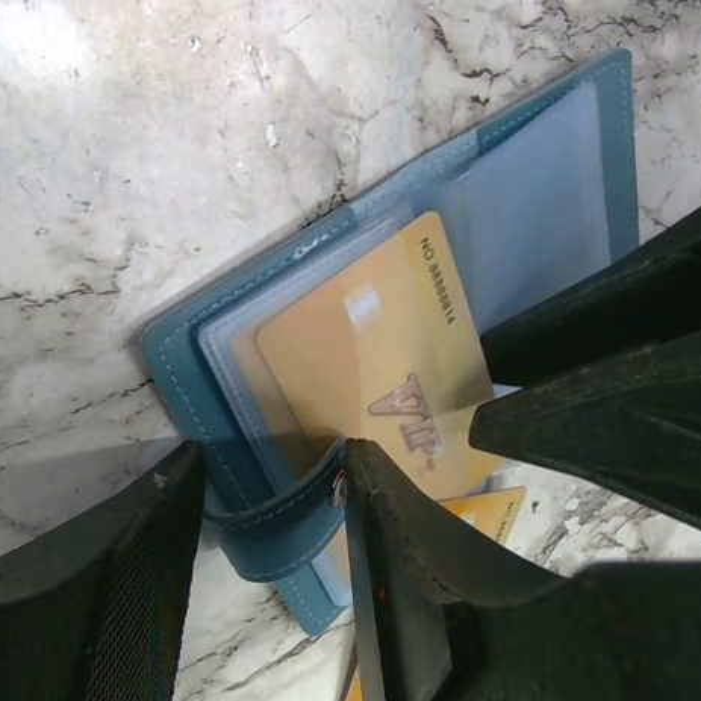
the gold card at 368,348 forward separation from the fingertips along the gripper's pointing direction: 2.4 cm
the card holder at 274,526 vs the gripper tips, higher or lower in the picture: lower
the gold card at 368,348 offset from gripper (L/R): 2.2 cm right
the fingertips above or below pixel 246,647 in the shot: above
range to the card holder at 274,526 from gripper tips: 1.7 cm
